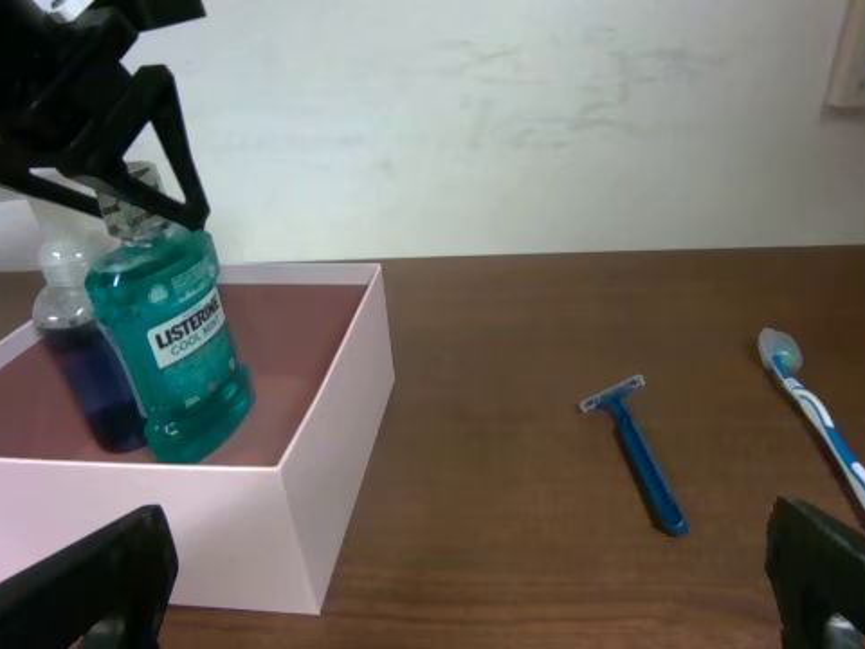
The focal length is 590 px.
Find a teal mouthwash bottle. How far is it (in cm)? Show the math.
Location: (154, 291)
Edges: (112, 338), (222, 307)
Span in pixels = sqrt((222 - 112)^2 + (338 - 307)^2) = 114 px
True span: about 6.1 cm
Depth = focal length * true span / span in pixels = 590 * 6.1 / 114 = 31.6 cm
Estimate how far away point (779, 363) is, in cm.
40.9
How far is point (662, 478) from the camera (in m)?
0.319
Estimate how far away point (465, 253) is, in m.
0.632
